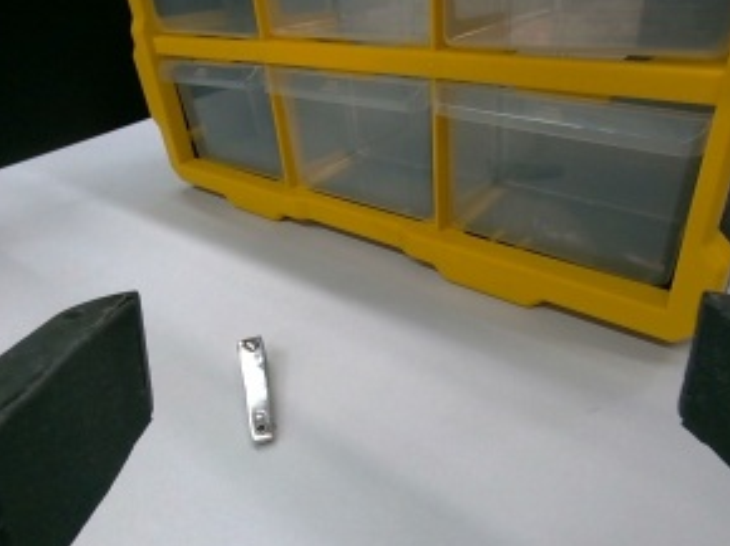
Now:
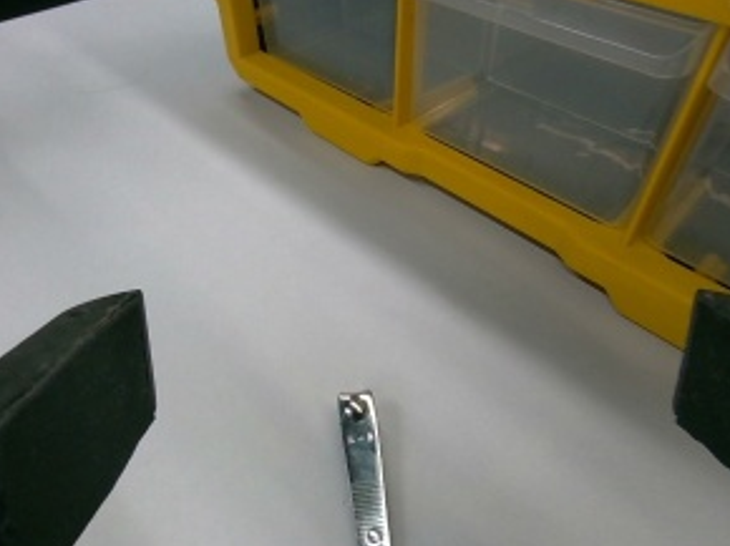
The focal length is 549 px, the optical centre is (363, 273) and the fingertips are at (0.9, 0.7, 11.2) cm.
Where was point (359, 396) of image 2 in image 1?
[253, 340]
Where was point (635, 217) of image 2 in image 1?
[436, 209]
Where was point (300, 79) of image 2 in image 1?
[225, 171]
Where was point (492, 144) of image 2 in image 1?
[353, 187]
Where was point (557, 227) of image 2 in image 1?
[396, 230]
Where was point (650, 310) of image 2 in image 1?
[467, 273]
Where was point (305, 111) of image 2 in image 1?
[229, 193]
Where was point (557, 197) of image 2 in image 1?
[396, 211]
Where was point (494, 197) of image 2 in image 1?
[355, 220]
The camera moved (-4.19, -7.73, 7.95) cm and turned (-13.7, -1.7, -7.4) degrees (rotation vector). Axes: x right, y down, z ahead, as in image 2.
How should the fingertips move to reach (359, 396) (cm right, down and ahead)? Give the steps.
Match in image 1: (253, 340)
Lens distortion: small
Corrected for the turn = (253, 340) rotated by (13.7, 1.7, 7.4) degrees = (270, 195)
Shift in y = 195 - 396 = -201 px
Pixels from centre = 195 - 273 = -78 px
Depth = (focal length * move down - pixels from centre * move ahead) / shift = (549 * (-7.73) - (-78) * 7.95) / (-201) = (-4243.77 - (-620.1)) / (-201) = -3623.67 / (-201) = 18.0 cm
Right of the camera = (x - centre x) * depth / focal length = (359 - 363) * 18.0 / 549 = -0.1 cm
Down from the camera = (y - centre y) * depth / focal length = (396 - 273) * 18.0 / 549 = 4.0 cm
Offset = (right, down, depth) - fingertips = (-0.1, 4.0, 18.0) - (0.9, 0.7, 11.2) = (-1.0, 3.3, 6.8) cm
Is that point where the fingertips would close? no
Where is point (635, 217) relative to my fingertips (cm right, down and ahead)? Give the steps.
Match in image 1: (436, 209)
Lens distortion: small
Corrected for the turn = (436, 209) rotated by (13.7, 1.7, 7.4) degrees = (474, 81)
Shift in x = 474 - 635 = -161 px
Pixels from centre = 474 - 363 = 111 px
Depth = (focal length * move right - pixels from centre * move ahead) / shift = (549 * (-4.19) - 111 * 7.95) / (-161) = (-2300.31 - 882.45) / (-161) = -3182.76 / (-161) = 19.8 cm
Right of the camera = (x - centre x) * depth / focal length = (635 - 363) * 19.8 / 549 = 9.8 cm
Down from the camera = (y - centre y) * depth / focal length = (217 - 273) * 19.8 / 549 = -2.0 cm
Offset = (right, down, depth) - fingertips = (9.8, -2.0, 19.8) - (0.9, 0.7, 11.2) = (8.9, -2.7, 8.6) cm
Is that point where the fingertips would close? no
